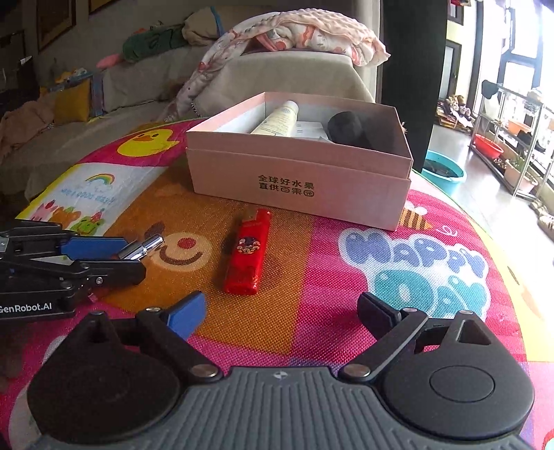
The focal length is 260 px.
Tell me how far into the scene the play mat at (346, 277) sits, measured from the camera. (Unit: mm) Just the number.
175
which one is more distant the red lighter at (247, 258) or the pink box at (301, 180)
pink box
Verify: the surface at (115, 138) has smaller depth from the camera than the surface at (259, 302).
no
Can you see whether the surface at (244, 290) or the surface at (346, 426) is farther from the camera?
surface at (244, 290)
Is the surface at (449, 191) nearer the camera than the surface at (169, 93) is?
no
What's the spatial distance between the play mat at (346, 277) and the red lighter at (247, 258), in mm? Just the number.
70
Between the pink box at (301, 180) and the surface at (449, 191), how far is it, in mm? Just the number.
1289
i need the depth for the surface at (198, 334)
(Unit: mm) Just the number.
141
